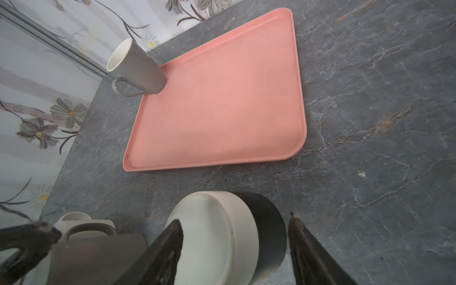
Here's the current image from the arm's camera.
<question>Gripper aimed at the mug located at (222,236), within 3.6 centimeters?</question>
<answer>Yes</answer>
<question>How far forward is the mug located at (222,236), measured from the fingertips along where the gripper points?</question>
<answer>0.6 centimeters</answer>
